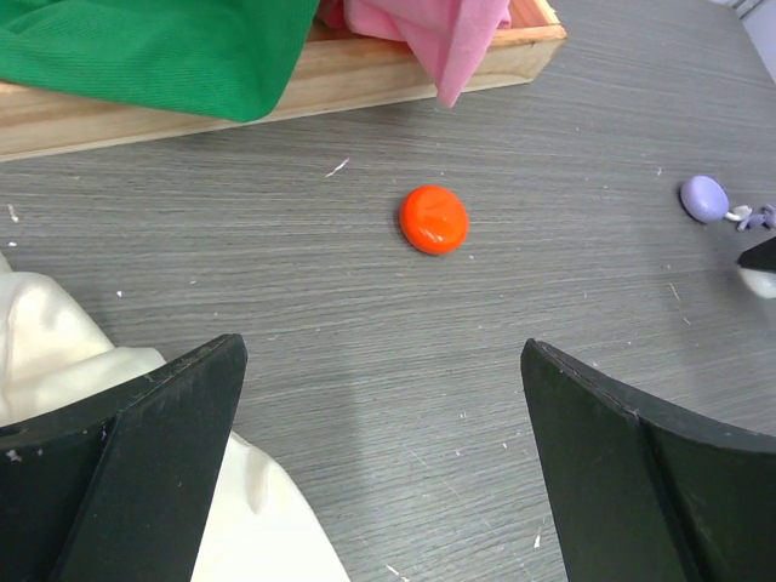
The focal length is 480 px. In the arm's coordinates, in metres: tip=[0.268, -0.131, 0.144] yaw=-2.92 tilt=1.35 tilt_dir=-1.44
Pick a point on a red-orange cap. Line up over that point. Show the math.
Red-orange cap: pixel (432, 217)
Where the gripper would land: (296, 419)
Error right in the picture ≈ 0.074 m
Error up in the picture ≈ 0.133 m
Picture right, in the arm's axes = (cos(yaw), sin(yaw)) = (cos(-2.92), sin(-2.92)) = (-0.976, -0.220)
Picture up, in the arm's axes = (-sin(yaw), cos(yaw)) = (0.220, -0.976)
Move = error right × picture right + error up × picture up = 0.074 × (-0.976, -0.220) + 0.133 × (0.220, -0.976) = (-0.043, -0.146) m
New position = tip + move = (0.268, -0.131) + (-0.043, -0.146) = (0.225, -0.277) m
Distance to move = √((-0.043)² + (-0.146)²) = 0.152 m
Lined up before moving (within 0.02 m)? 0.152 ≥ 0.02, so no
